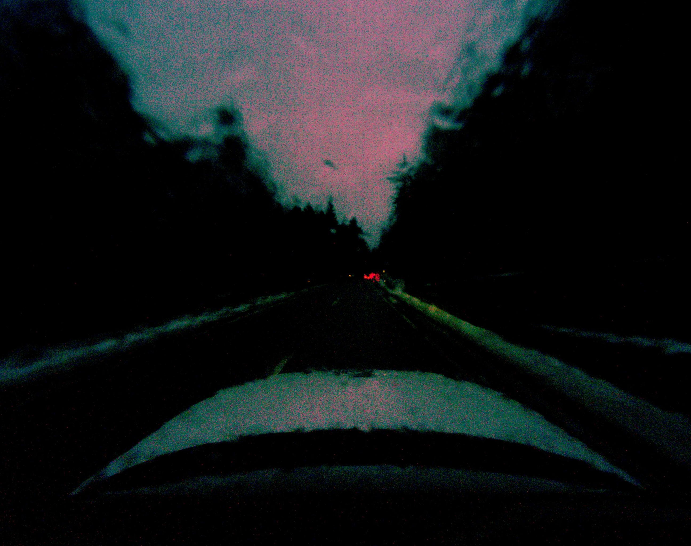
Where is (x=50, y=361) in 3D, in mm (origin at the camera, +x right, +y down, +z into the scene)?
(-6243, 1860, 5391)

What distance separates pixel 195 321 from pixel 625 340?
12273mm

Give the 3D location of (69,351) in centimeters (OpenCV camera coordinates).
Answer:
(-669, 189, 617)

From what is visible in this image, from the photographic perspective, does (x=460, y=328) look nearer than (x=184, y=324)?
Yes

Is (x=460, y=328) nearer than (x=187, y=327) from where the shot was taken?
Yes

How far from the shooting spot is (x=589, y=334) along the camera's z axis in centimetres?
343

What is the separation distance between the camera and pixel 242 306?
14479 millimetres

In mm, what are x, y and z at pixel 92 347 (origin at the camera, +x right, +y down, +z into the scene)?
(-6635, 1920, 6645)

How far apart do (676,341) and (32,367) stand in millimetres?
9869

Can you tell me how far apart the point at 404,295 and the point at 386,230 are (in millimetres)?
51046

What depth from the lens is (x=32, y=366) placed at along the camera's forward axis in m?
5.19

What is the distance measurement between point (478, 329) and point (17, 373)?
29.9ft

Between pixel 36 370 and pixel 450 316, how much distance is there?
958cm

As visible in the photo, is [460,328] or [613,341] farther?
[460,328]

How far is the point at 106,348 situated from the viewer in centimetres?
620

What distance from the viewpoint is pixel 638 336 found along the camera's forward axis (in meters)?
2.95

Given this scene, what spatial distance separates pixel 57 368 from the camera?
4656 millimetres

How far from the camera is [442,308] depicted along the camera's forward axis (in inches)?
363

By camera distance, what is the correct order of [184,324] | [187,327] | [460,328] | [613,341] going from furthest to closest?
[184,324]
[187,327]
[460,328]
[613,341]

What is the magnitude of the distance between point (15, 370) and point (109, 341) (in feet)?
6.96

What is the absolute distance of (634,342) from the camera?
2.83 m

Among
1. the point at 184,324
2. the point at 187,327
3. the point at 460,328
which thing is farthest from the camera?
the point at 184,324

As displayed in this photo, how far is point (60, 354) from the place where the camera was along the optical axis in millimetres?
5770
